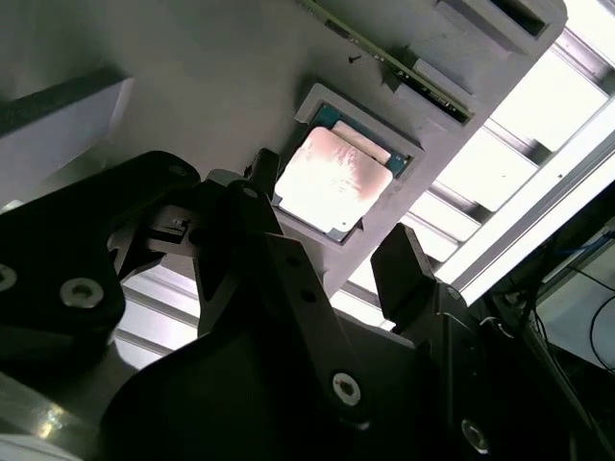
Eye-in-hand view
Depth of the cpu at pixel (332, 181) from the viewer?
1. 70.1 in
2. 6.7 in
3. 32.1 in
4. 14.7 in
Answer: 2. 6.7 in
depth of pixel (338, 303)
1. 17.4 in
2. 9.5 in
Answer: 2. 9.5 in
Of pixel (471, 47) and pixel (526, 184), which sits deeper in the scene?
1. pixel (526, 184)
2. pixel (471, 47)
Answer: 1. pixel (526, 184)
am i right that pixel (575, 70) is further from camera than pixel (513, 285)
1. No
2. Yes
Answer: 1. No
